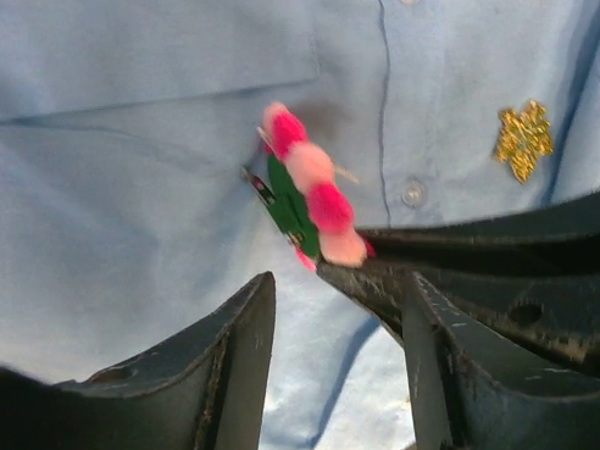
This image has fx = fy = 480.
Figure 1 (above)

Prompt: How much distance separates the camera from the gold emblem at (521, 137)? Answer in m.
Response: 0.248

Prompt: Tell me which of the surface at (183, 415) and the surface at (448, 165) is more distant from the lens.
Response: surface at (448, 165)

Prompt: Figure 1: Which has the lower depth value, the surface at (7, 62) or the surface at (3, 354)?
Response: surface at (7, 62)

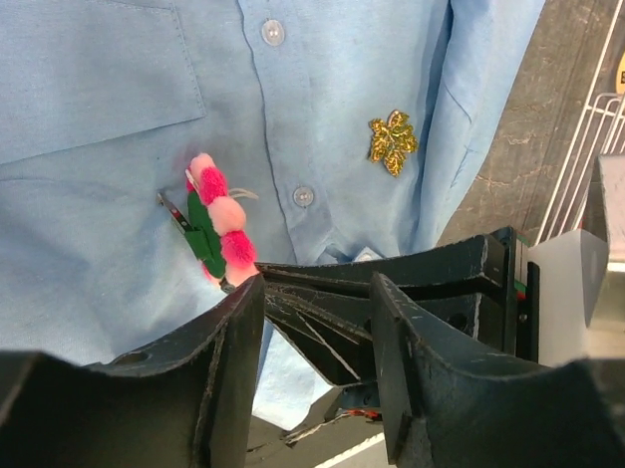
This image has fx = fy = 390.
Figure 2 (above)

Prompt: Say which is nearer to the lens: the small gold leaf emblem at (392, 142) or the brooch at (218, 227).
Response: brooch

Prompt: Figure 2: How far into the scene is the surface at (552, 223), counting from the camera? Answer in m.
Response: 0.457

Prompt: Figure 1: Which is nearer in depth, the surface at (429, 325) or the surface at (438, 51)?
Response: surface at (429, 325)

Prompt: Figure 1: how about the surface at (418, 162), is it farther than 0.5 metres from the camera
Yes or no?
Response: no

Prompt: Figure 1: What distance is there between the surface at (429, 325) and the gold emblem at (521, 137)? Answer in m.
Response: 0.185

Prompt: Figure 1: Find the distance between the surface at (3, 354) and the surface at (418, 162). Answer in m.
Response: 0.184

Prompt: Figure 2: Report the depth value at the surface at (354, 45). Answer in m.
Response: 0.222

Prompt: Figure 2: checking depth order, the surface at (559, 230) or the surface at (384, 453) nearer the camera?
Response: surface at (384, 453)

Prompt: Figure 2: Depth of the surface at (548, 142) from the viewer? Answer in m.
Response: 0.392

